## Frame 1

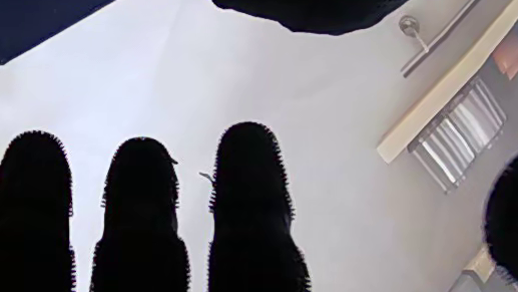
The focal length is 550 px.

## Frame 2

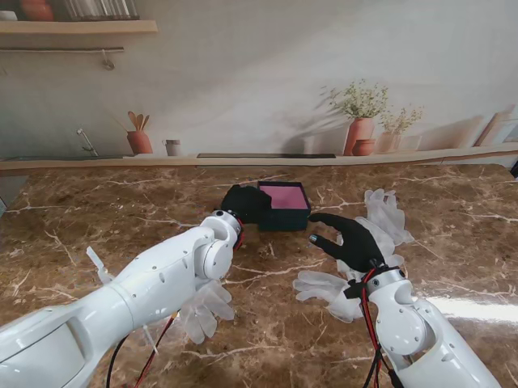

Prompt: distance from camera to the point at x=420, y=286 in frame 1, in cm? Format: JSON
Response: {"estimate_cm": 78.9}

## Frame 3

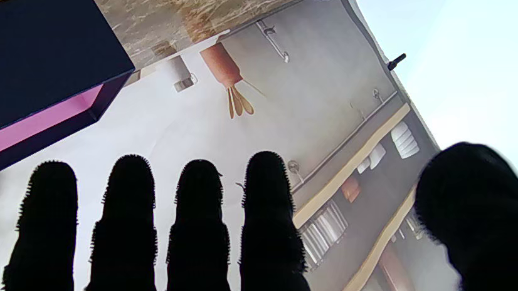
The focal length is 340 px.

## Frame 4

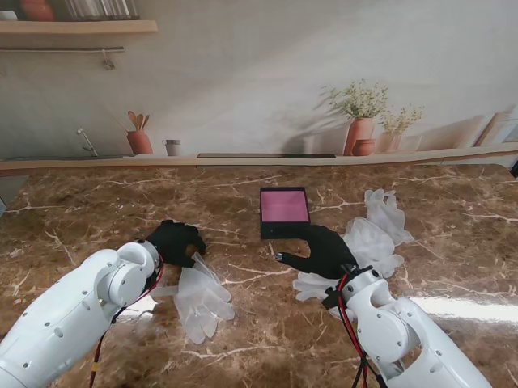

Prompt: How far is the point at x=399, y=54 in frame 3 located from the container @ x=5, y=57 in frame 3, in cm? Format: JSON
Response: {"estimate_cm": 114.9}

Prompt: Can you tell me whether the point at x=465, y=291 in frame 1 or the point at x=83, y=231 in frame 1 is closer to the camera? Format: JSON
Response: {"estimate": "point at x=83, y=231 in frame 1"}

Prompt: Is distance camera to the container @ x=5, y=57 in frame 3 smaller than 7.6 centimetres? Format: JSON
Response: {"estimate": false}

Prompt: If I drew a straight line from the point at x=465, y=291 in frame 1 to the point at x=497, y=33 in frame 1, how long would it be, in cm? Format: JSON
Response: {"estimate_cm": 37.0}

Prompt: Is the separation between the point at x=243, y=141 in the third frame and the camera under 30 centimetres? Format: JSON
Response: {"estimate": false}

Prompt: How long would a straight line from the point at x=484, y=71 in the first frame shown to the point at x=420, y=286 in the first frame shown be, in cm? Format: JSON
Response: {"estimate_cm": 32.0}

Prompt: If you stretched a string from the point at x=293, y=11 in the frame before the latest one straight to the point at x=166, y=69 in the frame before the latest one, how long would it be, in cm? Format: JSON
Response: {"estimate_cm": 42.6}

